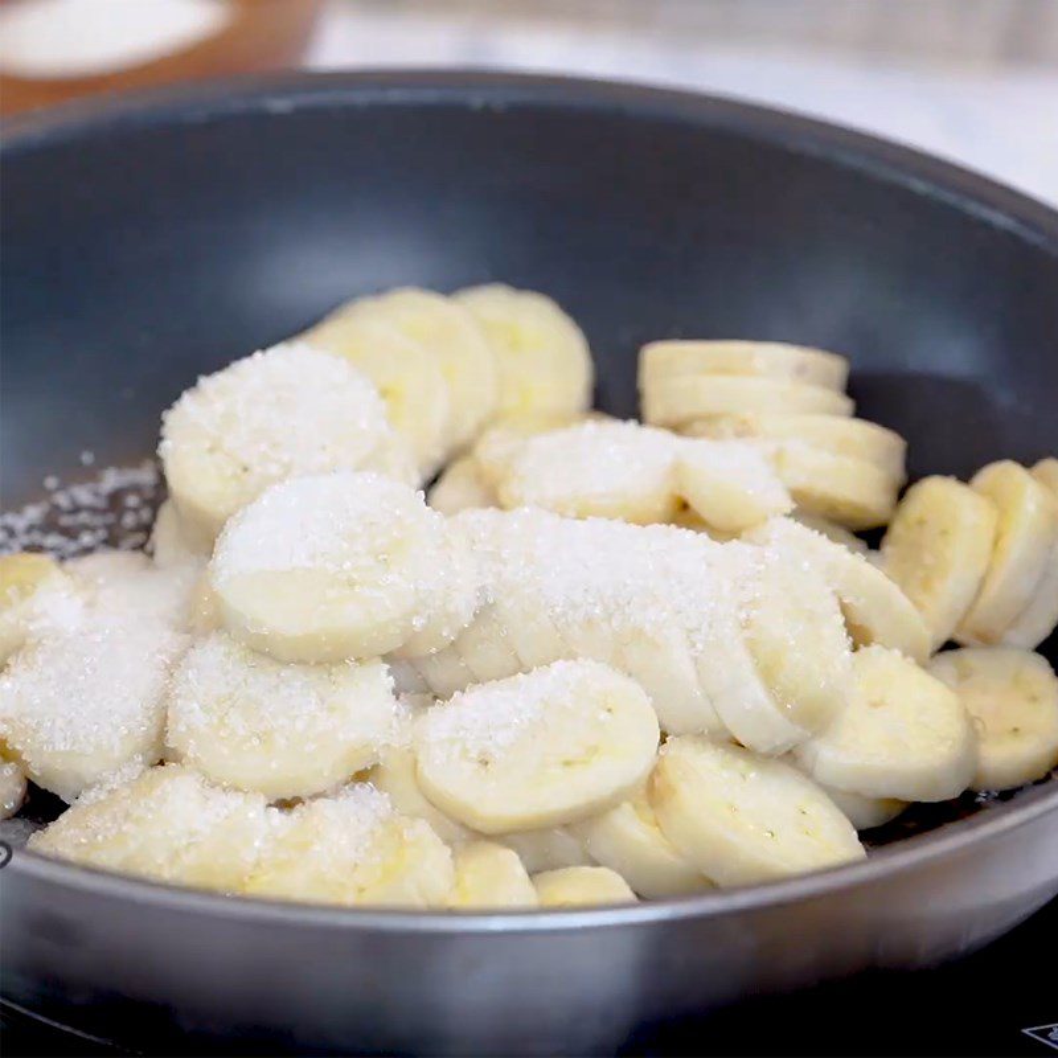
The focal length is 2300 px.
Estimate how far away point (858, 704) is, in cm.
29.1
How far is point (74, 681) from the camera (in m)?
0.29
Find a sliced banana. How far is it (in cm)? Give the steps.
Pixel: (267, 430)
Edges: (167, 470), (376, 393)
Size in pixels = sqrt((376 - 167)**2 + (470 - 393)**2) = 223 px
Physical size ~ 3.1 cm
Distance from the camera = focal length * physical size / size in pixels = 2300 * 3.1 / 223 = 32.0 cm
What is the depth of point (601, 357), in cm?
36.1
